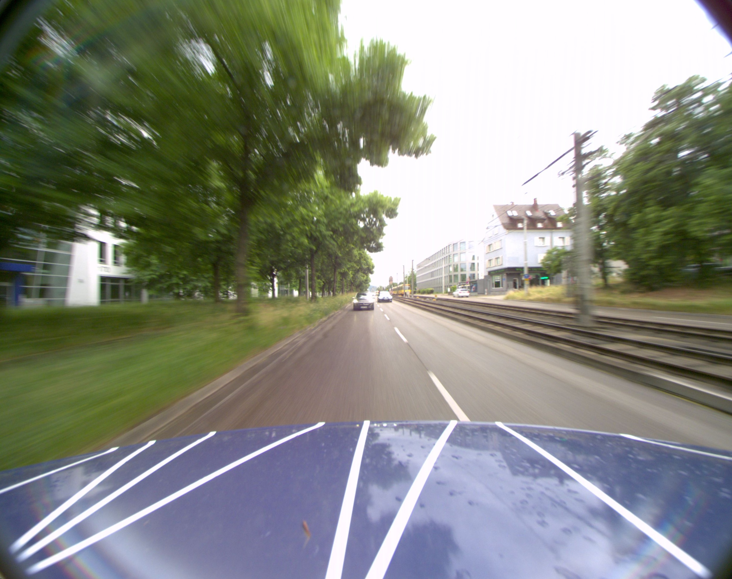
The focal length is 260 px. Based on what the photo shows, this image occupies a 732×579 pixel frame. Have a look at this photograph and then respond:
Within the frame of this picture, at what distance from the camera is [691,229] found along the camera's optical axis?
1577 centimetres

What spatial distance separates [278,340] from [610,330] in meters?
11.8

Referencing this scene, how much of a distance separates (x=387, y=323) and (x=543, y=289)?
1176 inches

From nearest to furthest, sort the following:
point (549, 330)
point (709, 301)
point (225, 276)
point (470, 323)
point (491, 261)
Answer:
point (549, 330) < point (470, 323) < point (709, 301) < point (225, 276) < point (491, 261)

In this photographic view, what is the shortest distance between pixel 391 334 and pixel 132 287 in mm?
32852

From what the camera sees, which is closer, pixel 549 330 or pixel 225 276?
pixel 549 330

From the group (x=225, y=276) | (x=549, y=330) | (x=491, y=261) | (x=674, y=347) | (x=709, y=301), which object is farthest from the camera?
(x=491, y=261)

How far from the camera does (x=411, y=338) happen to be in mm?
8672

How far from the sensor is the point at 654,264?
17.8 m

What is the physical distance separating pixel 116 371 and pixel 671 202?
96.9 feet

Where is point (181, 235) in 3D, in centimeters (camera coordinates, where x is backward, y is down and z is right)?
(-945, -209, -683)

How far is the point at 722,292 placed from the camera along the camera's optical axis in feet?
51.1

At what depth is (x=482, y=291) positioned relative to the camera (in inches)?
2188

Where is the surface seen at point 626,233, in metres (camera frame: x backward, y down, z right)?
(-24.98, -5.69, 25.15)

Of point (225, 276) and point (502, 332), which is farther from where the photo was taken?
point (225, 276)

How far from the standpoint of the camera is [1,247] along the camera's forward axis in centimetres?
738

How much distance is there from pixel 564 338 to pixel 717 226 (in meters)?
16.1

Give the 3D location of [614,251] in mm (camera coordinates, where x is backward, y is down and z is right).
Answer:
(-21196, -3362, 20354)

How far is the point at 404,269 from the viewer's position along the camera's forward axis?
192 feet

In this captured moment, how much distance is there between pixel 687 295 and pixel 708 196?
6104 mm

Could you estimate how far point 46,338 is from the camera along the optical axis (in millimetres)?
6918

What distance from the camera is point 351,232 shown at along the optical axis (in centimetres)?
1881

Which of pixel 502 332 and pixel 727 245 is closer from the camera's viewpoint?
pixel 502 332
